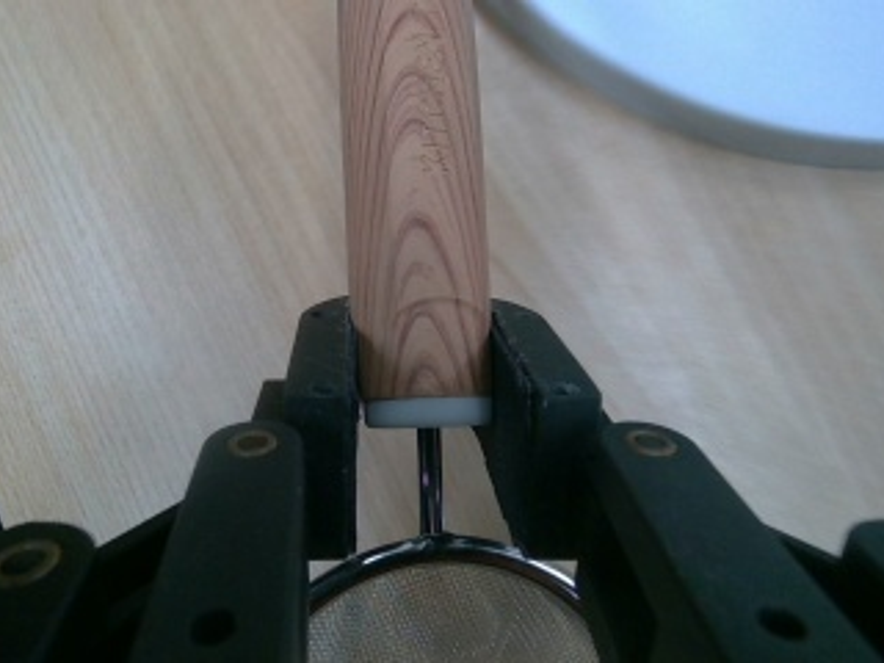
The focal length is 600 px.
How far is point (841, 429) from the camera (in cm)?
11.9
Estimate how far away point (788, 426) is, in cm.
12.0
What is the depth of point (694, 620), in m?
0.049
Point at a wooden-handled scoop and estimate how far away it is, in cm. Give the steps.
Position in the image: (418, 258)
Opposite edges: (349, 215), (481, 209)
Size in the image = √((481 − 349)² + (215 − 209)²) = 132 px
Real size ≈ 2.1 cm
Distance from the camera = focal length × real size / size in the image = 600 × 2.1 / 132 = 9.5 cm
